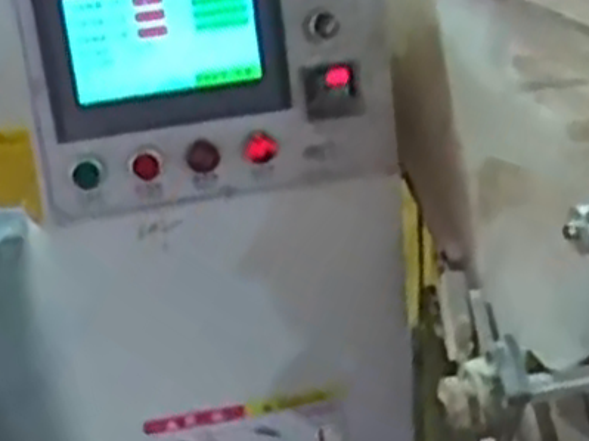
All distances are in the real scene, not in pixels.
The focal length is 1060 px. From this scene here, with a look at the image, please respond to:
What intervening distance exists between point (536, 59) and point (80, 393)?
1.913 ft

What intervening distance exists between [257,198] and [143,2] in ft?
0.623

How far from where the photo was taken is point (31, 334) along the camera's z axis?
3.581ft

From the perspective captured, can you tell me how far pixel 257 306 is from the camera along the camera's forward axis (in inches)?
37.11

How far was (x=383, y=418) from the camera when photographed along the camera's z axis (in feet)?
3.312

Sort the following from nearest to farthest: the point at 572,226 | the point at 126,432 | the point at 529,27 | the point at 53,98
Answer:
the point at 572,226
the point at 529,27
the point at 53,98
the point at 126,432

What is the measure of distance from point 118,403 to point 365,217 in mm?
315

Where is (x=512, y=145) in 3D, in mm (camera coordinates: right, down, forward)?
(156, -54, 756)

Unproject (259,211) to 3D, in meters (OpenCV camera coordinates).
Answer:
(-0.030, -0.008, 0.908)

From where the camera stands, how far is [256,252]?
914 millimetres

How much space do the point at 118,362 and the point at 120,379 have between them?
0.020 metres

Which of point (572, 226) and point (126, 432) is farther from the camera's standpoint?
point (126, 432)

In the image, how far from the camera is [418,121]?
3.100 feet

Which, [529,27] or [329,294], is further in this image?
[329,294]

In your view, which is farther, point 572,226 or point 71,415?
point 71,415

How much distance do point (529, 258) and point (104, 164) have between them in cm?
37.0

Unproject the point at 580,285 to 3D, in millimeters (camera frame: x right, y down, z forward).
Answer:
(177, 40, 657)

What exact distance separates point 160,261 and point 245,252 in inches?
3.24

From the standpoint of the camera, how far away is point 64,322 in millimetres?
1049

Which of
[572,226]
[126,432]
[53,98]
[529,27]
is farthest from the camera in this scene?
[126,432]

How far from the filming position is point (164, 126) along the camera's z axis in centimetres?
89.3

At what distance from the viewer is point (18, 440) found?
1.099 meters

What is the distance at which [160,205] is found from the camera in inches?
35.59
